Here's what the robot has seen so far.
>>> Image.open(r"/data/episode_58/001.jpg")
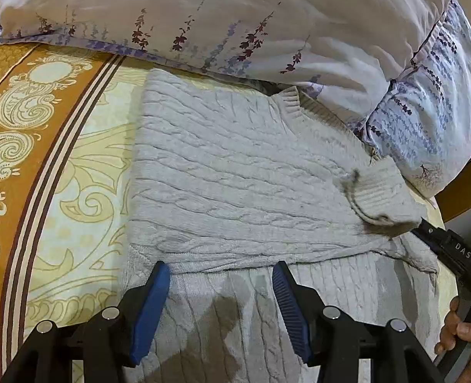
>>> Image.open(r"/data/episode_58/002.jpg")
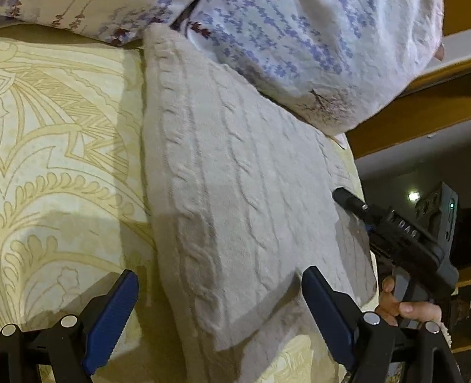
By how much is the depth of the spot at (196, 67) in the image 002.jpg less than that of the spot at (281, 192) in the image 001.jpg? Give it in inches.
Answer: 1.6 inches
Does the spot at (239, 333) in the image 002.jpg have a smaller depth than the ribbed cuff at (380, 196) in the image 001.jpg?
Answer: yes
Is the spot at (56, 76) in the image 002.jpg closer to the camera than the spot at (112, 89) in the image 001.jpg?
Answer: yes
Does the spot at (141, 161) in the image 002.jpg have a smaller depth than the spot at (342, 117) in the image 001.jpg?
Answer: yes
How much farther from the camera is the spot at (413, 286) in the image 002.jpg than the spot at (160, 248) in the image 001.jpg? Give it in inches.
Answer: 2.8 inches
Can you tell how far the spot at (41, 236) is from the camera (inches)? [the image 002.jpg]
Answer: 3.2 inches
